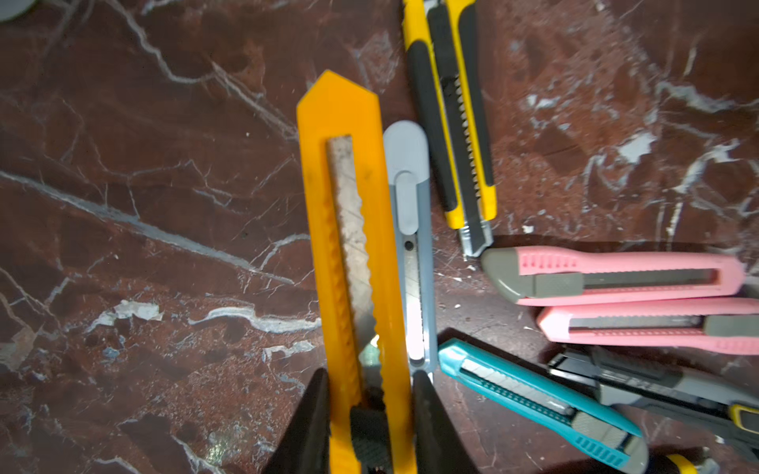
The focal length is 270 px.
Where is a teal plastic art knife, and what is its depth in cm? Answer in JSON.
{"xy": [599, 431], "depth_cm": 17.3}
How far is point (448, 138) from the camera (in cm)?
14.9
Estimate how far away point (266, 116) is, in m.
0.162
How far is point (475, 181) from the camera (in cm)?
15.5
